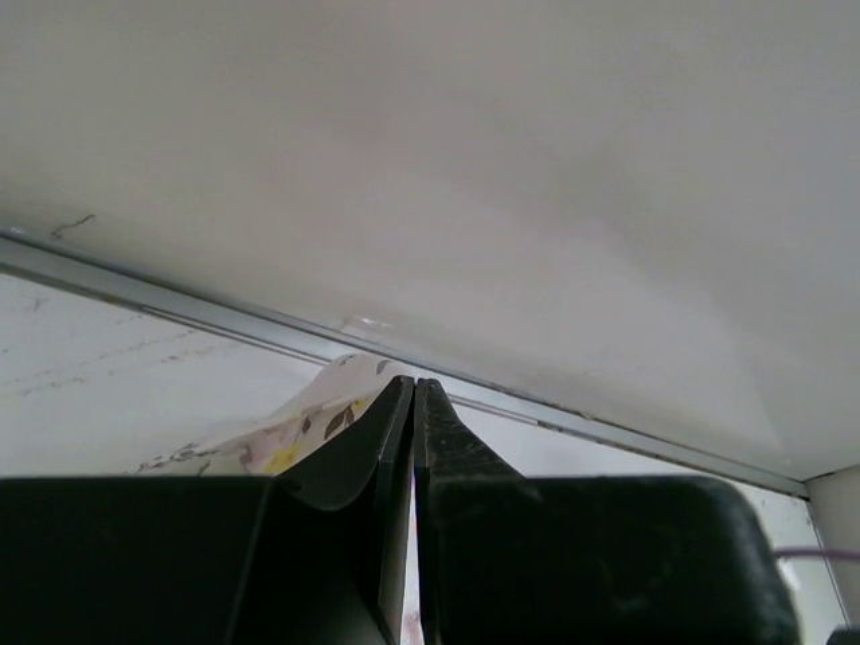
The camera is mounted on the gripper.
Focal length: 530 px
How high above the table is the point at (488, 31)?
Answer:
311 millimetres
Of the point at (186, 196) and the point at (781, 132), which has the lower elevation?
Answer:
the point at (186, 196)
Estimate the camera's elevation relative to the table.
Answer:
423 millimetres
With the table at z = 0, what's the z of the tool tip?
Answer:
304 millimetres
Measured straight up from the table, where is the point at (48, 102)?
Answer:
140 millimetres
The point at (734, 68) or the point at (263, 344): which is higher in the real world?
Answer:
the point at (734, 68)
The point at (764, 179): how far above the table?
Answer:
327 millimetres
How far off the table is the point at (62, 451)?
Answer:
0 millimetres
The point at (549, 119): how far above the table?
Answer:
287 millimetres
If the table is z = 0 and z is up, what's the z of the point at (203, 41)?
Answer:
227 millimetres
